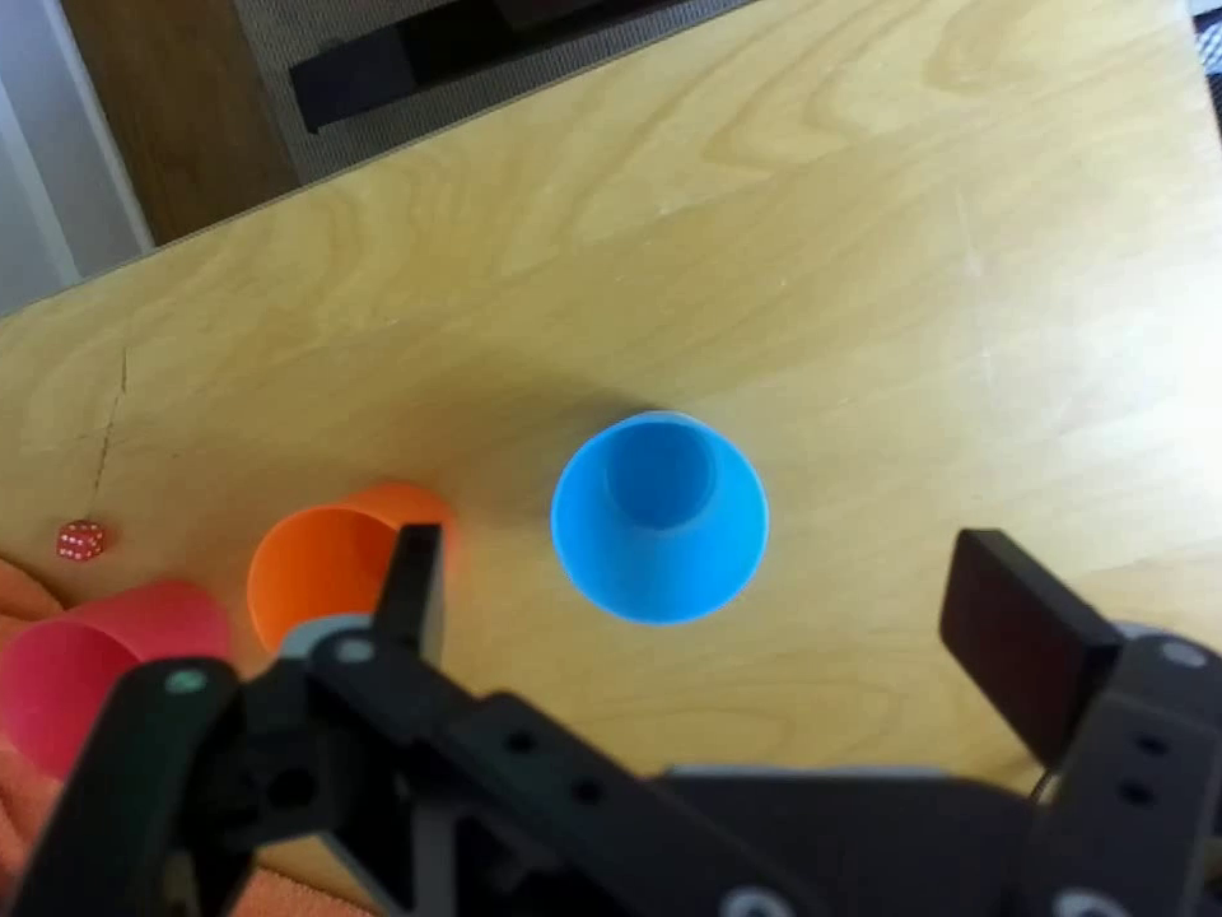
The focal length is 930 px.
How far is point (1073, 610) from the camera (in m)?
0.128
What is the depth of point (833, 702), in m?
0.424
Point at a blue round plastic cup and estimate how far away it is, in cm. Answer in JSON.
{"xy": [661, 559], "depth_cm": 38.4}
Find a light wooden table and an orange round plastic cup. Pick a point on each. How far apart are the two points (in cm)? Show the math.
Light wooden table: at (906, 256), depth ≈ 37.6 cm
Orange round plastic cup: at (308, 568), depth ≈ 39.5 cm
Offset in the image plane ≈ 27.6 cm
Depth offset = 39.5 - 37.6 = 1.9 cm
Straight-line distance = sqrt(offset in the image plane^2 + depth offset^2) = sqrt(27.6^2 + 1.9^2) = 27.7 cm
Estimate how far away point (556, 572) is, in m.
0.433
